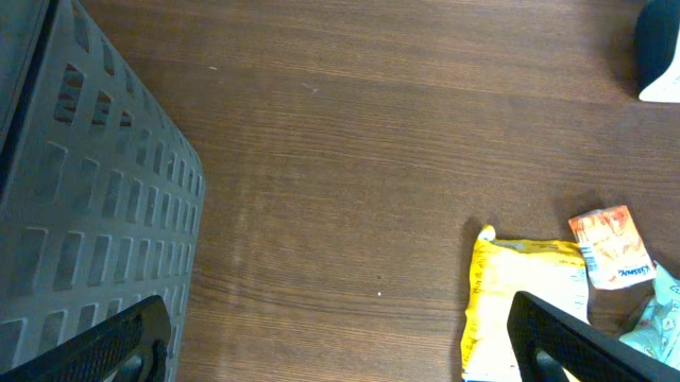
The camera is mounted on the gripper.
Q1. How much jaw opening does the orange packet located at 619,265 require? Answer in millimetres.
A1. 58 mm.

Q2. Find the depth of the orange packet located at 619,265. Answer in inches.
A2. 13.4 in.

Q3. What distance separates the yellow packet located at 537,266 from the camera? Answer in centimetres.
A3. 34.4 cm.

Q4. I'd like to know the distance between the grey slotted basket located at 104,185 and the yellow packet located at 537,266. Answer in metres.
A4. 0.371 m.

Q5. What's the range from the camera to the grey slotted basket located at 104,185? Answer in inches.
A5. 7.5 in.

